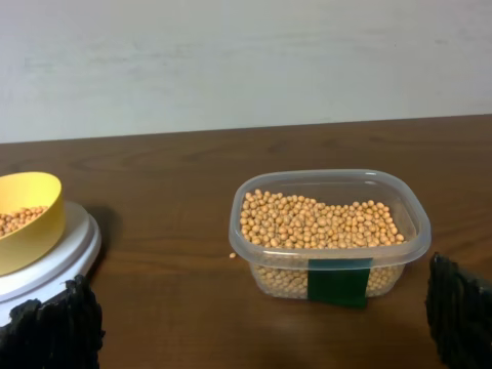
Q: if the hand moves 10 cm straight ahead, does it still fall short of the bowl located at (21,190)
Answer yes or no.
A: Yes.
Q: The bowl located at (21,190) - right of the hand or not? Answer yes or no.
A: No.
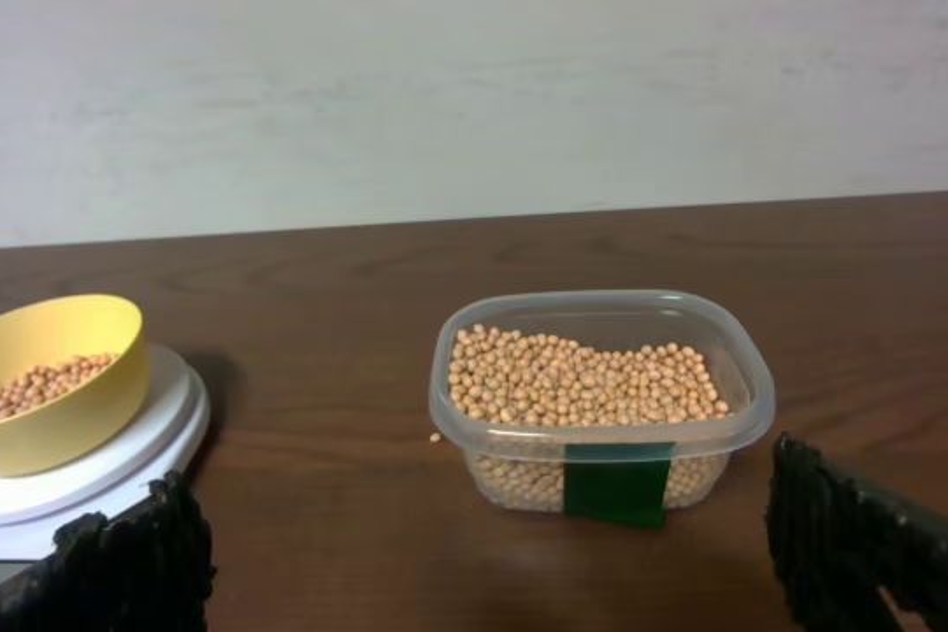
Q: if the hand moves 30 cm straight ahead, does it still fall short of the bowl located at (72,325)
Answer yes or no.
A: No.
Q: The bowl located at (72,325) - right of the hand or not? Answer yes or no.
A: No.
